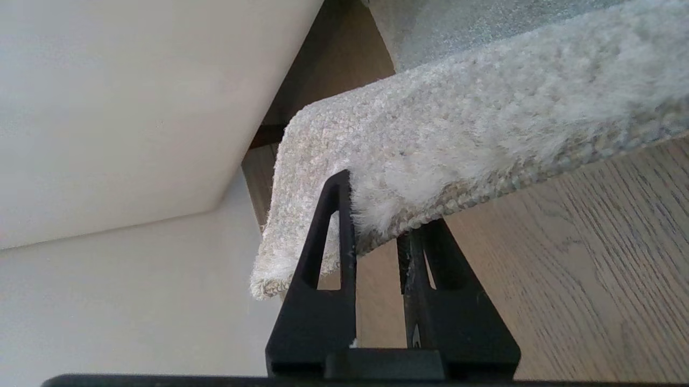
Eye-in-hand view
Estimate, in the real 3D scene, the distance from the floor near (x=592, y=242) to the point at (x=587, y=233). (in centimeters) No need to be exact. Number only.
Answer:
1
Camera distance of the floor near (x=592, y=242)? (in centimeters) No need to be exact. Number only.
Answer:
33
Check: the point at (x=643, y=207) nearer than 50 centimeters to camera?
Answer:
yes
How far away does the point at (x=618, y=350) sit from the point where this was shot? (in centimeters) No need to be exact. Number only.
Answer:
31
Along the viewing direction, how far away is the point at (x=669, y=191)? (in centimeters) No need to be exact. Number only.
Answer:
28
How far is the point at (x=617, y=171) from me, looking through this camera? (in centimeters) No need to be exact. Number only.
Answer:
31
